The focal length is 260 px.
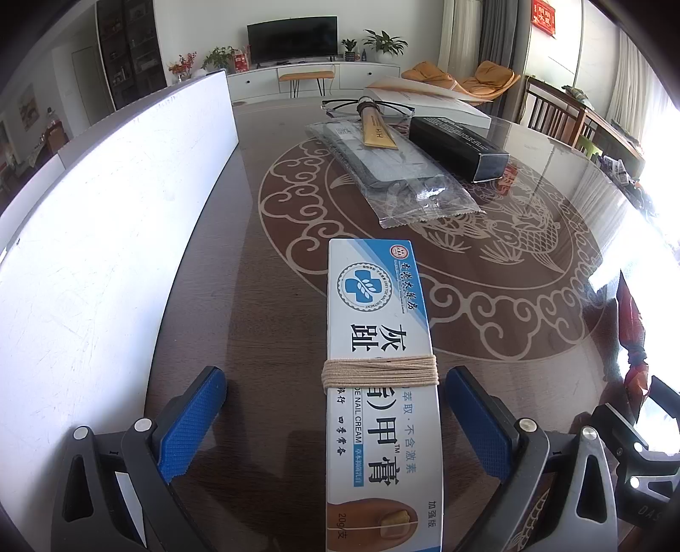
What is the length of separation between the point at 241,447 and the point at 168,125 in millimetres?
189

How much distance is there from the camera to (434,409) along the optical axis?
8.2cm

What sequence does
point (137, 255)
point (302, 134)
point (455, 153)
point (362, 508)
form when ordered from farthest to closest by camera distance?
point (302, 134)
point (455, 153)
point (137, 255)
point (362, 508)

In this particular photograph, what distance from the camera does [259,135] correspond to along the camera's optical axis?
281 millimetres

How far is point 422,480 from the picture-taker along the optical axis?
0.067 metres

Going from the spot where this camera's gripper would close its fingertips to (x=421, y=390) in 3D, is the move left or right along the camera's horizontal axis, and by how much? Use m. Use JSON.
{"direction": "right", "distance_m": 0.032}

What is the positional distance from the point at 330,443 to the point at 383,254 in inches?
3.25

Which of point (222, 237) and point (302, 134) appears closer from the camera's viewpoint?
point (222, 237)

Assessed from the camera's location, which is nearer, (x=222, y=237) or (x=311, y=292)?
(x=311, y=292)

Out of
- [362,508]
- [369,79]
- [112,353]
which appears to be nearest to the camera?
[362,508]

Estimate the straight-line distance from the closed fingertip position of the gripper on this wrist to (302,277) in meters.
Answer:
0.050

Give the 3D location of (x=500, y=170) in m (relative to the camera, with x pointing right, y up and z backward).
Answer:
(0.172, 0.127, -0.206)

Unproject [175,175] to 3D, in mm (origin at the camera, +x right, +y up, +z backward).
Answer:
(-105, 80, -140)

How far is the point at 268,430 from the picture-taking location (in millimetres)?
101

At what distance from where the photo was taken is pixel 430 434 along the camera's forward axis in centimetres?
7.7

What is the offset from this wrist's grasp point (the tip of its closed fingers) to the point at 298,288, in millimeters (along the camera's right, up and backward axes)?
(-19, 38, -12)

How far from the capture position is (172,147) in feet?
0.424

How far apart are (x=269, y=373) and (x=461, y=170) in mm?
238

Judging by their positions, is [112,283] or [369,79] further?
[369,79]

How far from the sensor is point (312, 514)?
0.079 m

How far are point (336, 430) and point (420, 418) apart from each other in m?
0.029

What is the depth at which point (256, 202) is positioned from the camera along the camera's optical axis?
0.190 metres

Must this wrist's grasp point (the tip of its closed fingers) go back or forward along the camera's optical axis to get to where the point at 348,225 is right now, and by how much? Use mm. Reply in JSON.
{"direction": "forward", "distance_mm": 41}

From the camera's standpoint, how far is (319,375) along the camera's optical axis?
0.115m

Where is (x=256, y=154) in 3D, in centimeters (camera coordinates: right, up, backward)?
(-8.1, 15.0, -24.4)

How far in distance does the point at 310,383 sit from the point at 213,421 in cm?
5.0

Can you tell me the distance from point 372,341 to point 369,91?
1.512 feet
